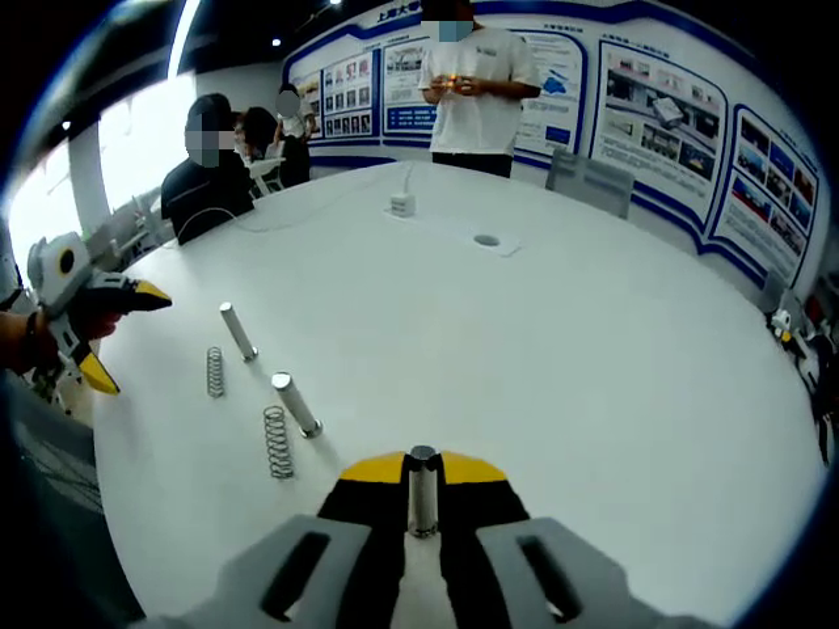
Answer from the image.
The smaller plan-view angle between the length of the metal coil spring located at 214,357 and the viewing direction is 34 deg.
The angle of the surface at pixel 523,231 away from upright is 90 deg.
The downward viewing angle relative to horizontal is 40 deg.
